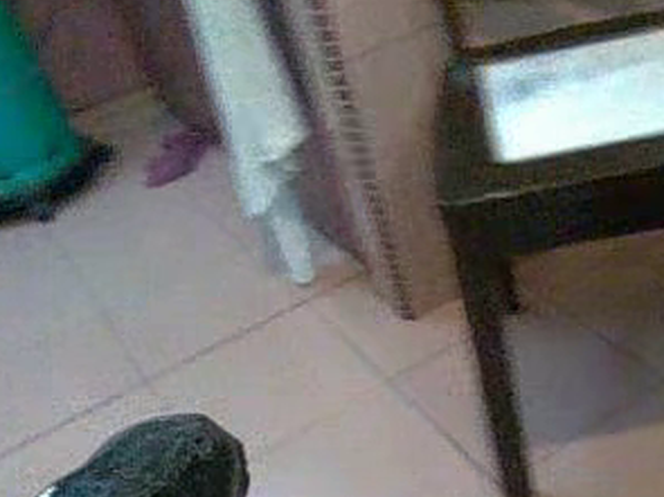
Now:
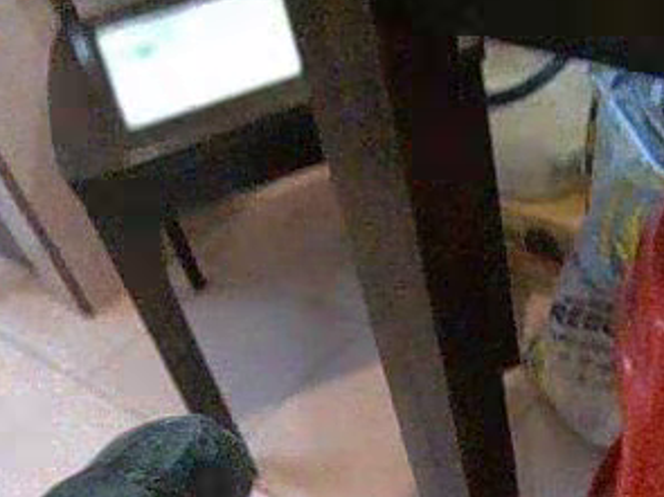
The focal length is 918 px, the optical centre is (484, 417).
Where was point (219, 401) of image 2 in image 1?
[519, 432]
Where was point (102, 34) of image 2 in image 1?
[490, 68]
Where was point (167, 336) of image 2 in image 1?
[488, 361]
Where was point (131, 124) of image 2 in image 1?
[504, 158]
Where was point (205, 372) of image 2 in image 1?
[514, 402]
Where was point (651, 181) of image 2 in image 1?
out of view
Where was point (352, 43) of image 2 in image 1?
out of view
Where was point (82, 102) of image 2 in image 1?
[461, 129]
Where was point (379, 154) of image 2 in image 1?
out of view
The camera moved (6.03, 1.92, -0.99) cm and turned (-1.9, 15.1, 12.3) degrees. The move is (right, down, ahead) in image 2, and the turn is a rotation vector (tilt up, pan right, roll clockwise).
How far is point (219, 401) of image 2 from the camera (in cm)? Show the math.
In image 1: (519, 432)
Lens distortion: small
With the camera's turn undone = (519, 432) rotated by (1.9, -15.1, -12.3) degrees = (275, 420)
Shift in x = 275 - 219 = 56 px
Pixels from centre = 275 - 484 = -209 px
Depth = (focal length * move right - pixels from centre * move ahead) / shift = (918 * 6.03 - (-209) * (-0.99)) / 56 = (5535.54 - 206.91) / 56 = 5328.63 / 56 = 95.2 cm
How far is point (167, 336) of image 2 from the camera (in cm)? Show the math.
In image 1: (488, 361)
Lens distortion: small
With the camera's turn undone = (488, 361) rotated by (1.9, -15.1, -12.3) degrees = (226, 355)
Shift in x = 226 - 167 = 59 px
Pixels from centre = 226 - 484 = -258 px
Depth = (focal length * move right - pixels from centre * move ahead) / shift = (918 * 6.03 - (-258) * (-0.99)) / 59 = (5535.54 - 255.42) / 59 = 5280.12 / 59 = 89.5 cm
